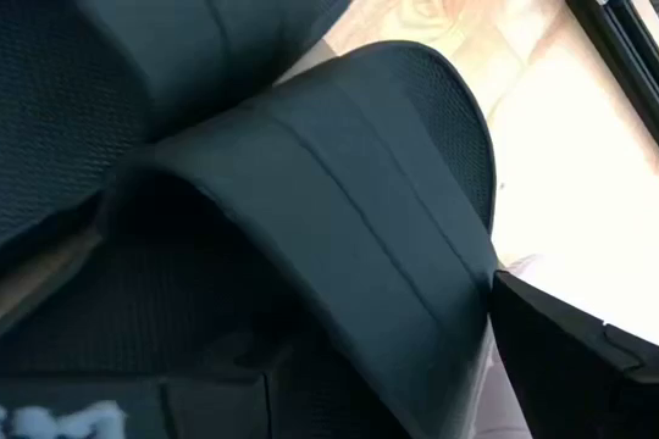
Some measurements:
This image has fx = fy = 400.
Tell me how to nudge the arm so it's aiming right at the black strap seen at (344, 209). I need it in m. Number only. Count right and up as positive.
[-0.016, 0.029]
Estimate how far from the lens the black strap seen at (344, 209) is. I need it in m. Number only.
0.082
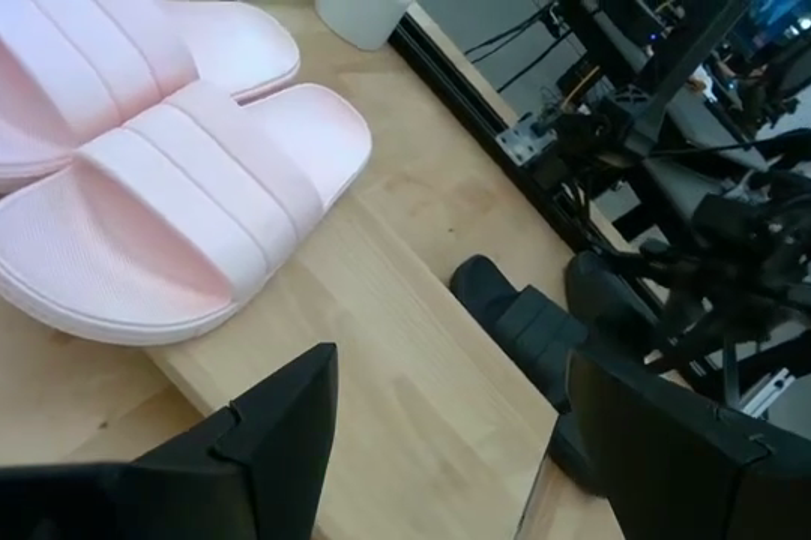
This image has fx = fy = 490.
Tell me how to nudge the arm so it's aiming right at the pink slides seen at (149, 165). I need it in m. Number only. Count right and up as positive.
[-0.125, 0.028]
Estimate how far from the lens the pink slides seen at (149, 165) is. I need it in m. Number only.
0.214
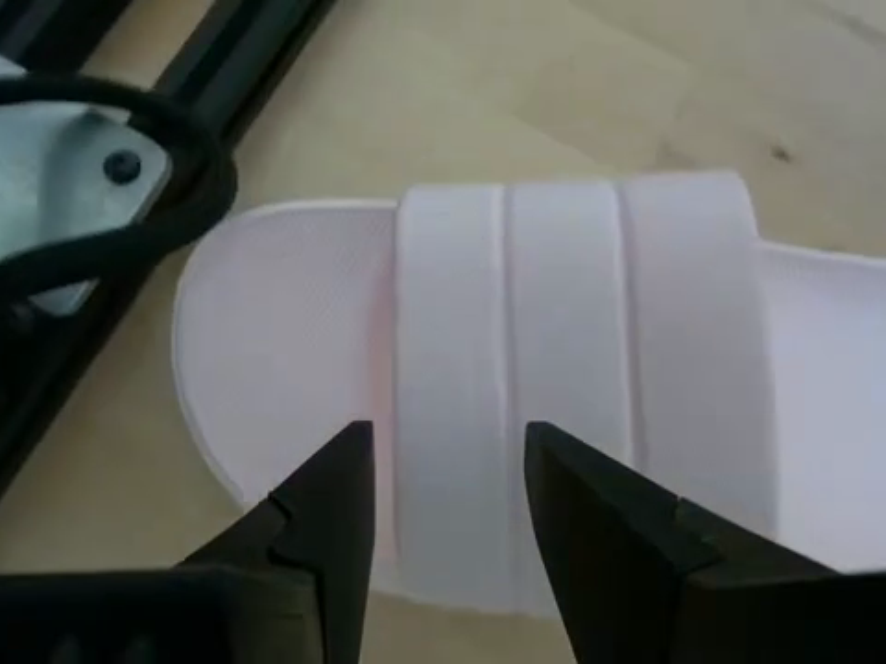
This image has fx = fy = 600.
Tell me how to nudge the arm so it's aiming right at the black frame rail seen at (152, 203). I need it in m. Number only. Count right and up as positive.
[-0.072, 0.036]
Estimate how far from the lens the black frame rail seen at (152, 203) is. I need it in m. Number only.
0.150
